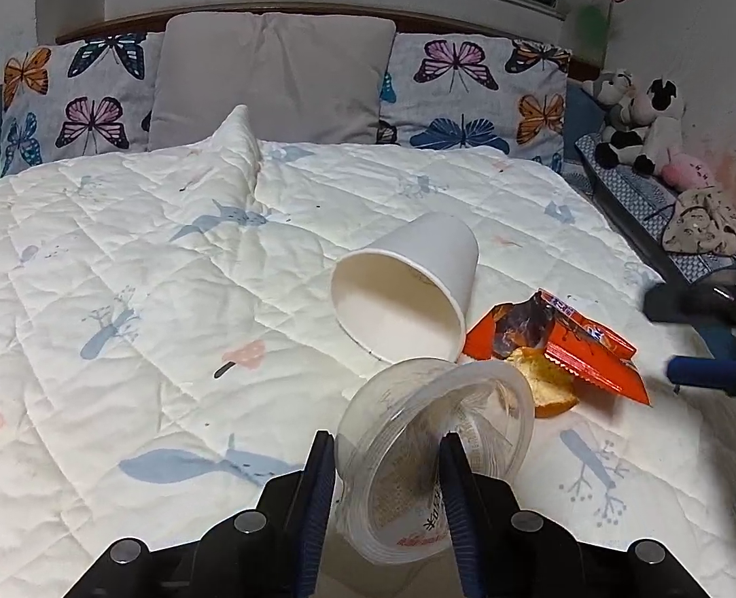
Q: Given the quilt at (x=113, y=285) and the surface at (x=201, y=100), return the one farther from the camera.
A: the surface at (x=201, y=100)
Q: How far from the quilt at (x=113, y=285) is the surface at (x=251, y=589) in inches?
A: 10 in
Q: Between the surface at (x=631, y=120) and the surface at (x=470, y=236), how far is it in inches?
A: 48 in
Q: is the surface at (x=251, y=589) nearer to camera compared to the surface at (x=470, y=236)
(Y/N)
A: Y
